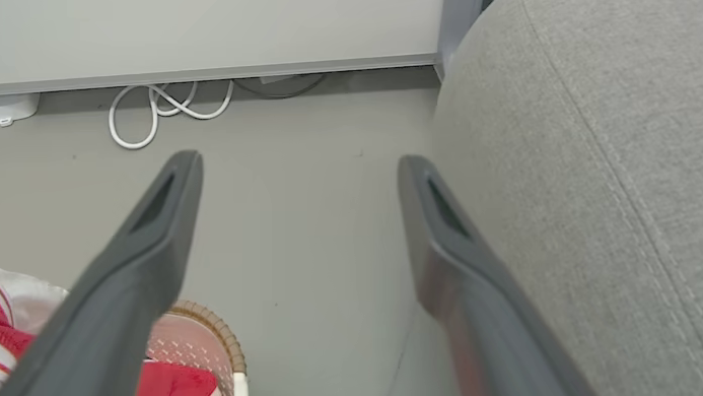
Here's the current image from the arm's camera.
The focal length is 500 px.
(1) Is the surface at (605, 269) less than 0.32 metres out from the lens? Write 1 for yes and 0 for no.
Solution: 1
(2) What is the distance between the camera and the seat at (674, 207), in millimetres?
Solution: ~208 millimetres
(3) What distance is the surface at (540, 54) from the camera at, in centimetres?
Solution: ~29.7 centimetres
